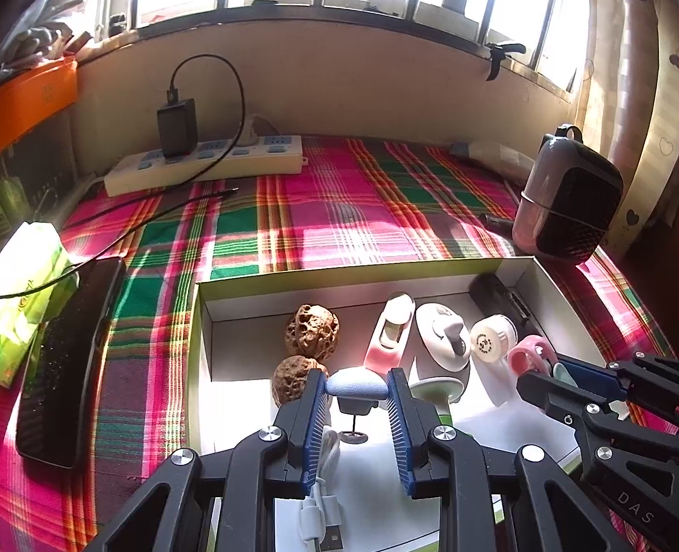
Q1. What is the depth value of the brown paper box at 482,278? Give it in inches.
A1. I can't answer that: there isn't a brown paper box in the photo.

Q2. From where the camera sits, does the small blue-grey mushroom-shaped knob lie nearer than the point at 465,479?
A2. nope

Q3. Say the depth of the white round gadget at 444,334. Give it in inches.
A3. 6.0 inches, roughly.

